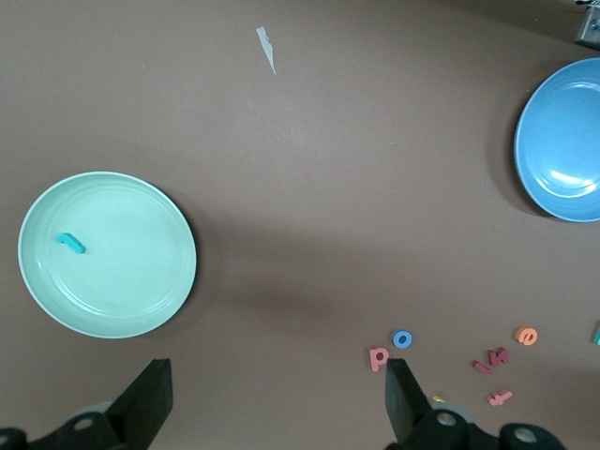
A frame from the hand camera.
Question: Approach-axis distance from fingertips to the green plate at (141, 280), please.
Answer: About 0.277 metres

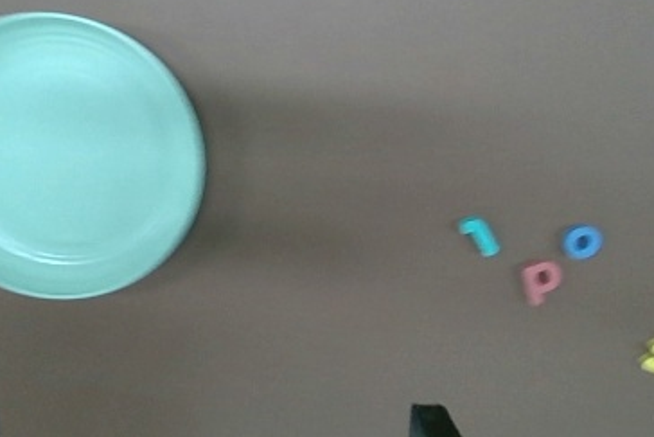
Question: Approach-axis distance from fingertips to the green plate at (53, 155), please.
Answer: About 0.323 metres

